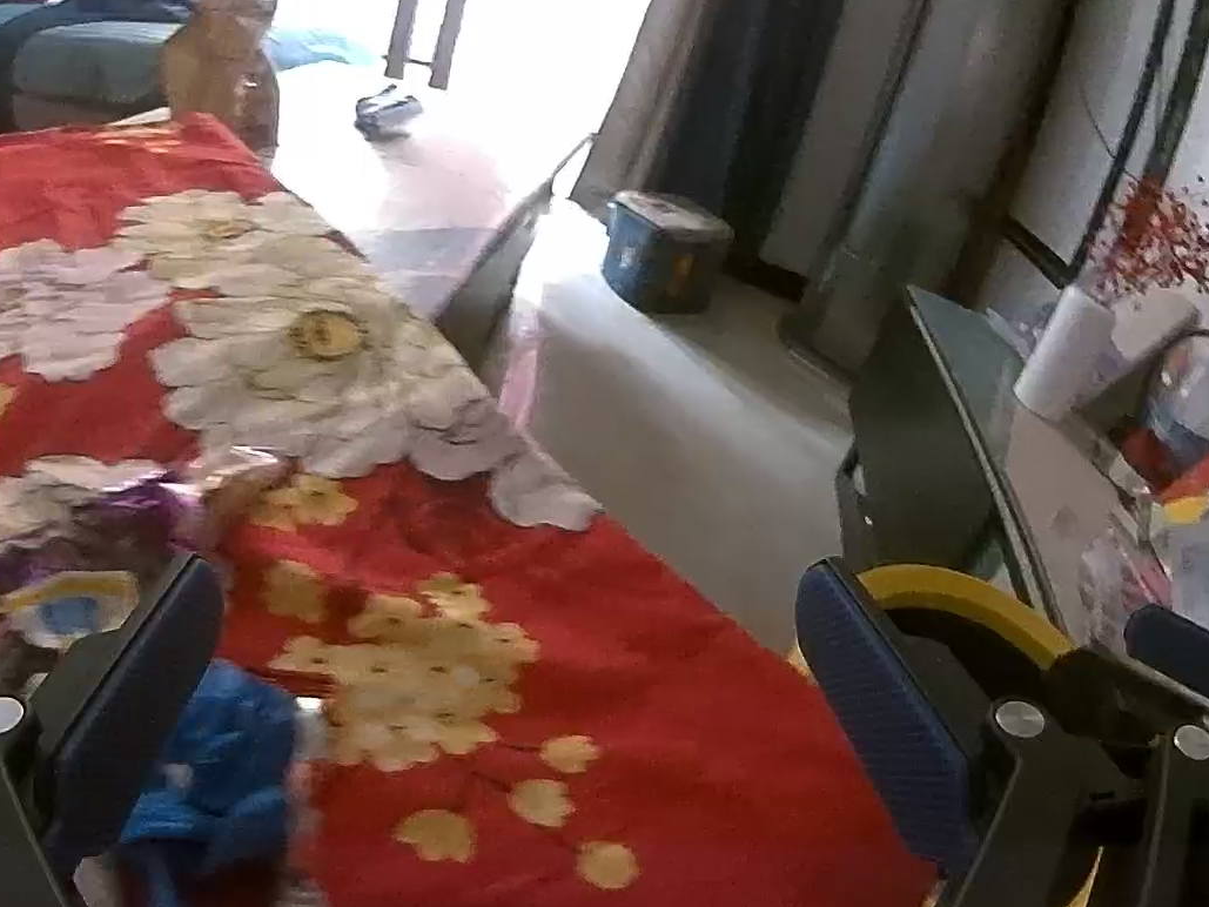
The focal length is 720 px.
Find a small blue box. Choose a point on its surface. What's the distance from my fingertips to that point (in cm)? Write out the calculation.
Where the fingertips would meet: at (510, 554), depth ≈ 13.1 cm
Small blue box: at (664, 235), depth ≈ 176.3 cm
Forward = object depth - fingertip depth = 176.3 - 13.1 = 163.2 cm
Right of the fingertips ≈ 38.2 cm
Down from the fingertips ≈ -36.2 cm
Total distance = √(forward² + right² + down²) = √(163.2² + 38.2² + (-36.2)²) = 171.5 cm
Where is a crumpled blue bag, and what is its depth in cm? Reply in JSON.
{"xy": [222, 770], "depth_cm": 14.0}
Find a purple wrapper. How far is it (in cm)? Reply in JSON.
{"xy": [105, 524], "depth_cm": 20.2}
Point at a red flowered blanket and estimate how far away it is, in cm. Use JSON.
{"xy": [538, 783], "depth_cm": 19.1}
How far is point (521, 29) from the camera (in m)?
2.53
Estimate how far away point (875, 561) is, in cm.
101.8
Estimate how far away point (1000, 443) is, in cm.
77.0
